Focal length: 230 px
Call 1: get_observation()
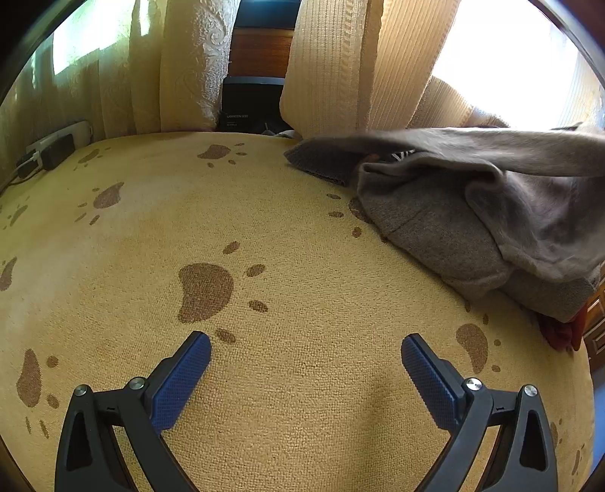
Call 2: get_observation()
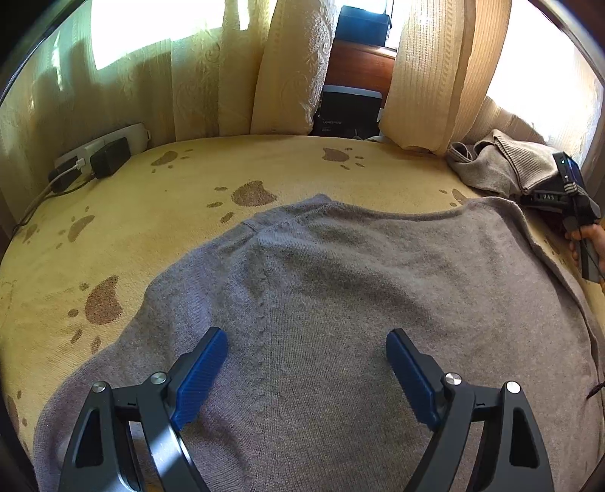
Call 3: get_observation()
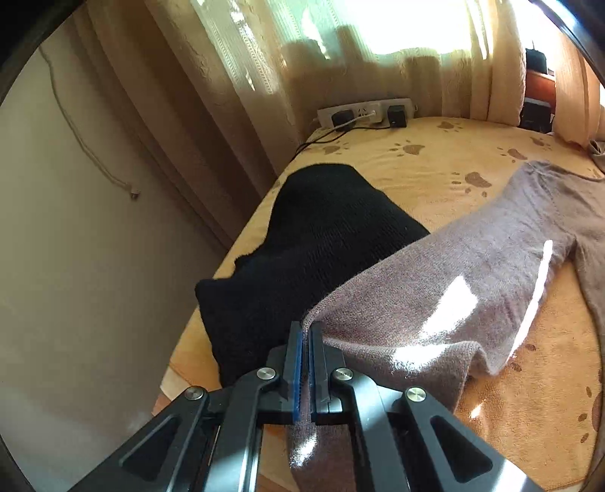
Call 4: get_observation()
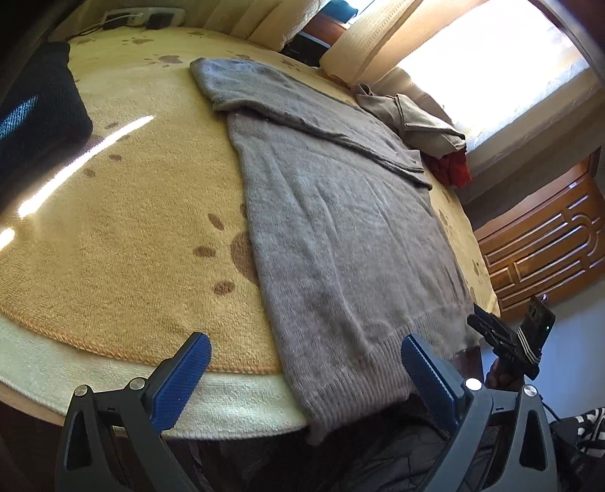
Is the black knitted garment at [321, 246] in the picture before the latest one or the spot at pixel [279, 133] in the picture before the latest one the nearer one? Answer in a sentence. That would be the black knitted garment at [321, 246] in the picture before the latest one.
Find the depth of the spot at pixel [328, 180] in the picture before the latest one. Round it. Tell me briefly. Close to 0.24 metres.
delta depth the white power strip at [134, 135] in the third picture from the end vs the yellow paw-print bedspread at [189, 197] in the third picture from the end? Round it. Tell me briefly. Estimated 0.05 metres.
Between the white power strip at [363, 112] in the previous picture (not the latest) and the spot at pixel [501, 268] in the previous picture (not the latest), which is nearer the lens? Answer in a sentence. I'd say the spot at pixel [501, 268] in the previous picture (not the latest).
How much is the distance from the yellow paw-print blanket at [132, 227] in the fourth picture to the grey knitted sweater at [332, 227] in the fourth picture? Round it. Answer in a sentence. I get 0.15 metres.
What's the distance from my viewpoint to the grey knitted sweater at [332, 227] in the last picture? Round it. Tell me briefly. Somewhere near 0.19 metres.
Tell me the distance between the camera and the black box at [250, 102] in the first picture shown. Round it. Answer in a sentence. The depth is 0.25 metres.
